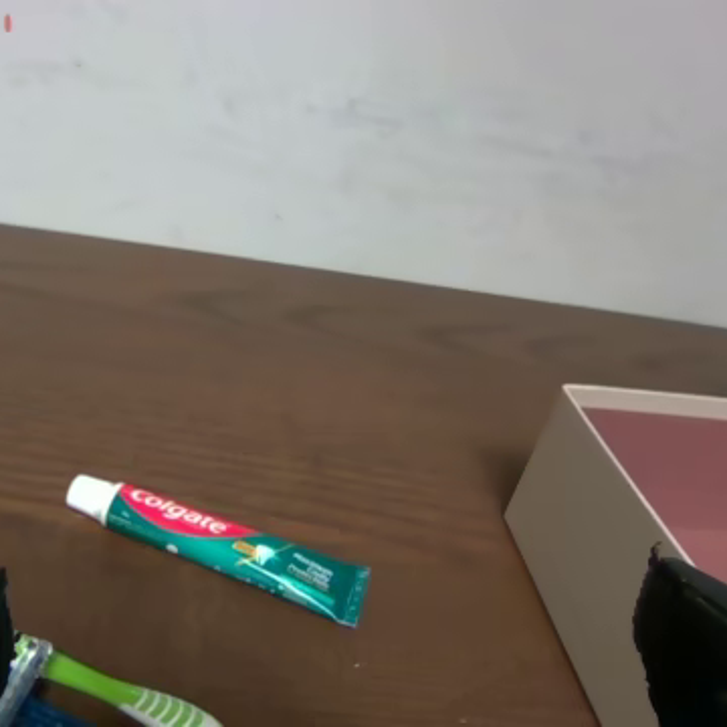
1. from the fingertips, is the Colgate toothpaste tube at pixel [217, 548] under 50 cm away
Yes
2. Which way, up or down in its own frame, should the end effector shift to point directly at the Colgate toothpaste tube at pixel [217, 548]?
Down
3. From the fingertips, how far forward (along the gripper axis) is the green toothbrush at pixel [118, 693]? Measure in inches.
3.6 in
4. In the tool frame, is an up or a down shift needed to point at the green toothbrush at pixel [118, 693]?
Down
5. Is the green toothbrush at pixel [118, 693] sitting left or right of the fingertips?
Left
